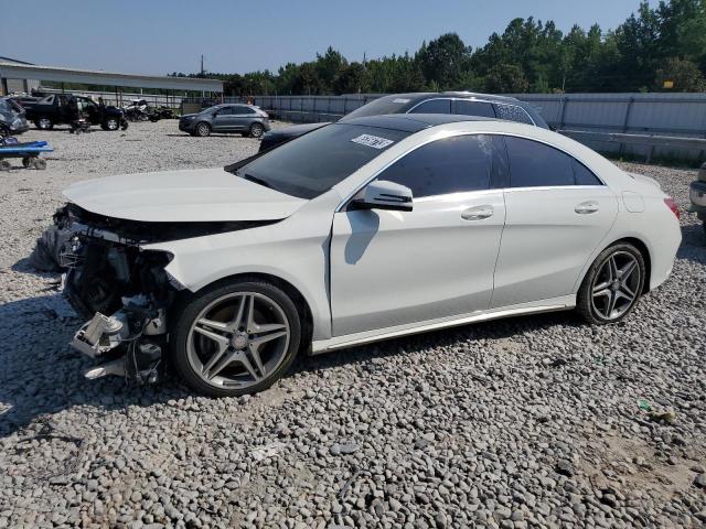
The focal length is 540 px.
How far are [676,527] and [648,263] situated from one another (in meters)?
2.80

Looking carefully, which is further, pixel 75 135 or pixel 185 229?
pixel 75 135

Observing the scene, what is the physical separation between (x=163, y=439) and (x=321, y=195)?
165cm

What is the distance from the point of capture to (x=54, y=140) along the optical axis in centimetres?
2062

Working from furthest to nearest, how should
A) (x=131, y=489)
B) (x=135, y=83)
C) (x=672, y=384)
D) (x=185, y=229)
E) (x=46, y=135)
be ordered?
(x=135, y=83)
(x=46, y=135)
(x=672, y=384)
(x=185, y=229)
(x=131, y=489)

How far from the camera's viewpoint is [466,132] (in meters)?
3.93

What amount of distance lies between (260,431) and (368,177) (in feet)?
5.45

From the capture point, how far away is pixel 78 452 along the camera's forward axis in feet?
9.00

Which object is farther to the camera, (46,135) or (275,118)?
(275,118)

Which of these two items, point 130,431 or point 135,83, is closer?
point 130,431

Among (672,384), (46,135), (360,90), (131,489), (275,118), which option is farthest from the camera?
(360,90)

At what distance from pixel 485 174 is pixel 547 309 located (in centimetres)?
124

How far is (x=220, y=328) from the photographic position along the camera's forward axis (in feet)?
10.3

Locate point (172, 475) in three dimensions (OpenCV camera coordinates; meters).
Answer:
(-0.87, 1.02, 2.62)

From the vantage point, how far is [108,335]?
2.96 meters

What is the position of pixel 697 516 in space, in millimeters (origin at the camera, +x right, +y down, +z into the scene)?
(1611, 1178, 2543)

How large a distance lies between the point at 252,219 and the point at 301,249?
34cm

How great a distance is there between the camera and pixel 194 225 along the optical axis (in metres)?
3.07

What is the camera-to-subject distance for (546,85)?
7200 cm

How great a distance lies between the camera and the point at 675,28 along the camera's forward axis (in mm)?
61906

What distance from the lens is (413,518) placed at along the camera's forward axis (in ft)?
7.93

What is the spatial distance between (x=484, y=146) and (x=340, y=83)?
69.2 metres

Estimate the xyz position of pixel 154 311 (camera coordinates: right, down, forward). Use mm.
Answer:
(-1094, 259, 3006)
